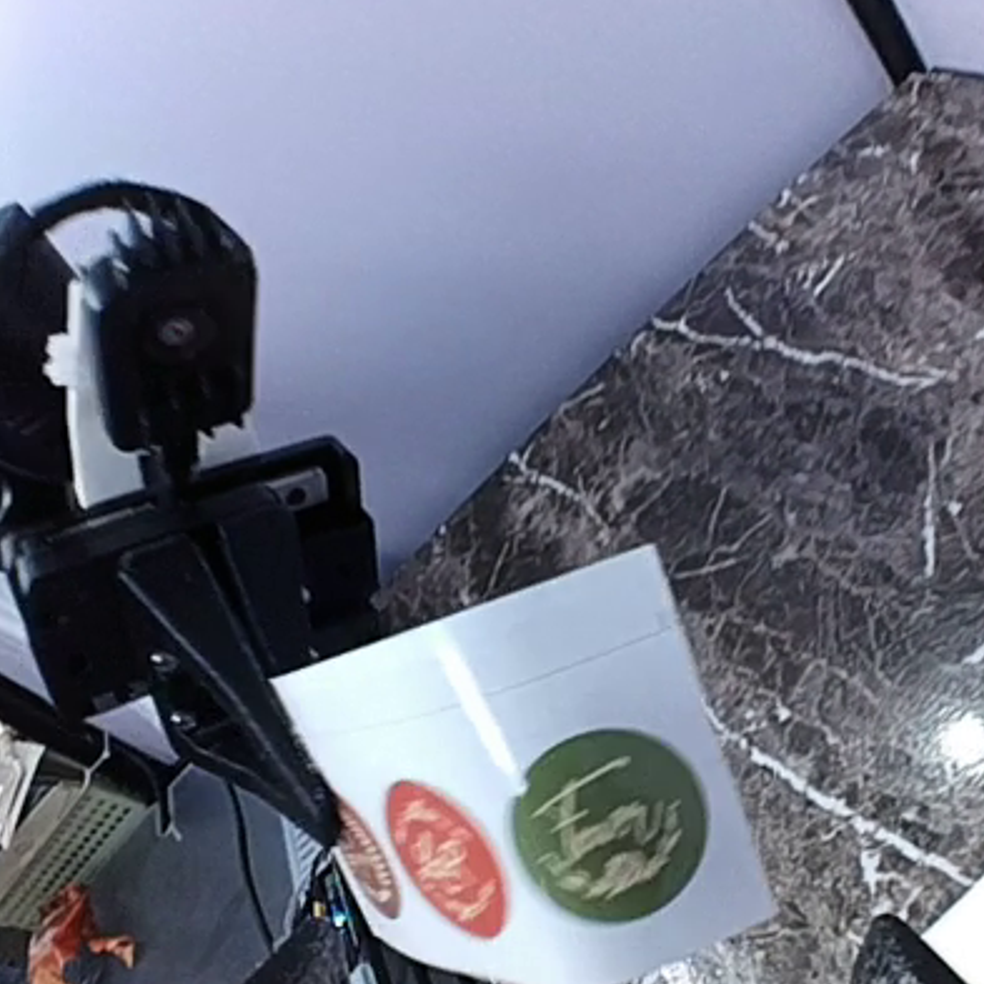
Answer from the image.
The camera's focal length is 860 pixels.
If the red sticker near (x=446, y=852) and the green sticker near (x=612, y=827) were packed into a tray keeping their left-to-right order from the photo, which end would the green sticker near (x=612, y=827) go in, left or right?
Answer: right
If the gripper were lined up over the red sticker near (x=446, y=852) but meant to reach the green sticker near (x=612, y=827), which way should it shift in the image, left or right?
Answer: right
